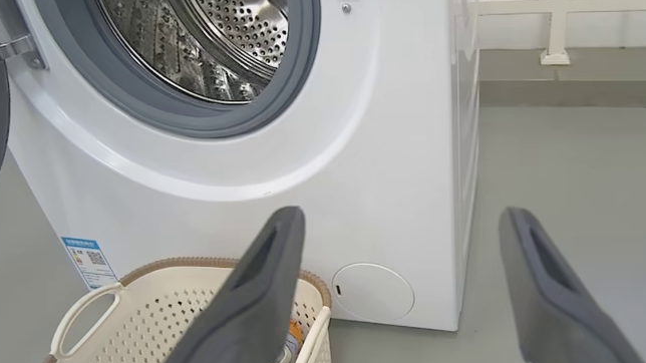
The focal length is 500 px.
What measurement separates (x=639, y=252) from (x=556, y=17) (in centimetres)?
65.5

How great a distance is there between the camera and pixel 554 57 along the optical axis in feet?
3.819

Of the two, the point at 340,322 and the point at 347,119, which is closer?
the point at 347,119

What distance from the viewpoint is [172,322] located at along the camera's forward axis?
0.687 m

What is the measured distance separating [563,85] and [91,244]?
101.4 centimetres

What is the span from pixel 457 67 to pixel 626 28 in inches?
39.77

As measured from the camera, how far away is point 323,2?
0.450 meters

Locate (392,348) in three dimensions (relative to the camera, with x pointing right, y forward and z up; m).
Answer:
(0.090, 0.643, -0.209)

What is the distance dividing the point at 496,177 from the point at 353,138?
1.710ft

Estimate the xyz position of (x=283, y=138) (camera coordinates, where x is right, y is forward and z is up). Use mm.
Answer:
(-41, 553, 48)

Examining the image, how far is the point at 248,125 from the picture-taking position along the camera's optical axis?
1.833 feet

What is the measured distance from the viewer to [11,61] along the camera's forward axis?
1.929 feet

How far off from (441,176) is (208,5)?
1.603 ft

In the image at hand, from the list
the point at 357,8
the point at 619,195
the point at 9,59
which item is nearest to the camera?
the point at 357,8

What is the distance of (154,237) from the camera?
0.687 metres

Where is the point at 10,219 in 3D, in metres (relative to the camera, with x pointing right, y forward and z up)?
(-0.624, 1.089, -0.072)

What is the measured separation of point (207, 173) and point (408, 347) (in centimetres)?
32.8

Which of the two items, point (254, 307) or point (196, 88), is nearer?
point (254, 307)

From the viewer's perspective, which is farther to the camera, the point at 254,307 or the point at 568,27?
the point at 568,27

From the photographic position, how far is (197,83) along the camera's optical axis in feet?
2.215

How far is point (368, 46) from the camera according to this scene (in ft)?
1.498

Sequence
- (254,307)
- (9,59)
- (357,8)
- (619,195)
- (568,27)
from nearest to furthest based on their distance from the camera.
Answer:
(254,307), (357,8), (9,59), (619,195), (568,27)

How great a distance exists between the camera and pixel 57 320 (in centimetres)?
80.7
